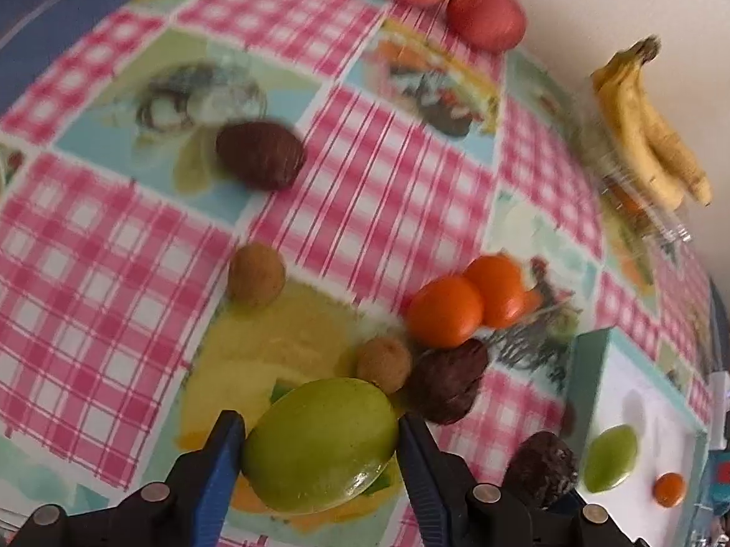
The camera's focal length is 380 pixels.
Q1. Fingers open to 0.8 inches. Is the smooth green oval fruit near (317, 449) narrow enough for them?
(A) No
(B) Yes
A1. A

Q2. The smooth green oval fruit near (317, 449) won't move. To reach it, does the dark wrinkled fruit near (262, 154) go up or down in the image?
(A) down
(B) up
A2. A

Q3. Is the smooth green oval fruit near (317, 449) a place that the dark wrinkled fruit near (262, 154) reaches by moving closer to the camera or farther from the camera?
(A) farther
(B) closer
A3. B

